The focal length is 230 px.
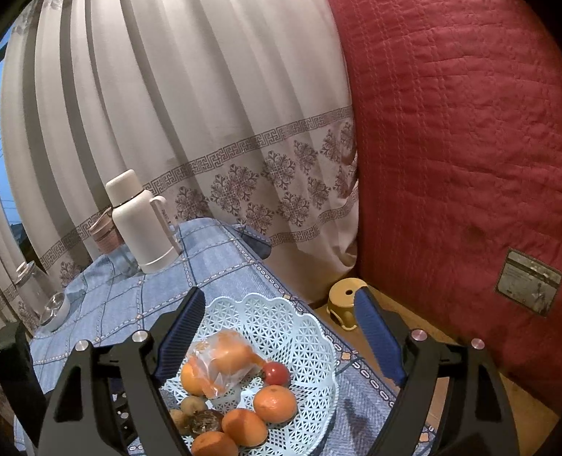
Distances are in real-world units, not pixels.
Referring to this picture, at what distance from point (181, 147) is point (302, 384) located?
730 millimetres

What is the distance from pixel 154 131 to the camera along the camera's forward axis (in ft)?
1.98

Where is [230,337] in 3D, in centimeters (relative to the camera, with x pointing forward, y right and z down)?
(20.6, -5.1, 11.2)

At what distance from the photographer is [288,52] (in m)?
0.69

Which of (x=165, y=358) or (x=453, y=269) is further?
(x=453, y=269)

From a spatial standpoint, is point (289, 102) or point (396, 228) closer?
point (289, 102)

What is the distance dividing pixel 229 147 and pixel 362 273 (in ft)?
3.09

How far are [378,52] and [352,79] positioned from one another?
0.21m

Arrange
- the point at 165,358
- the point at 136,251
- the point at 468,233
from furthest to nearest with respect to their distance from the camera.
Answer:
the point at 468,233 > the point at 136,251 > the point at 165,358

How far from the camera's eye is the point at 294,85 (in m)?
0.74

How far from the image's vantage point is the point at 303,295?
1070 mm

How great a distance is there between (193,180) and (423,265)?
0.95m

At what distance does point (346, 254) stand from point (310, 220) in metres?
0.33

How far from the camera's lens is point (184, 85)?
55.6 cm

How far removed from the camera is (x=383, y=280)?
41.17 inches

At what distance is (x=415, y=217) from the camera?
2.566ft

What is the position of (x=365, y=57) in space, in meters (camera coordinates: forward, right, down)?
(0.715, 0.370, -0.740)

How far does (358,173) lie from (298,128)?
0.40 m

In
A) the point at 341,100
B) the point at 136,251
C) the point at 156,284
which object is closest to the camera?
the point at 156,284

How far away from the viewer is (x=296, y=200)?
85.0 cm

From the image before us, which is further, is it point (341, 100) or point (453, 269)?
point (341, 100)

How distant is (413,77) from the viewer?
0.57m

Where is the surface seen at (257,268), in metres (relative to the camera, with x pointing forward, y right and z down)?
(0.402, -0.043, 0.074)
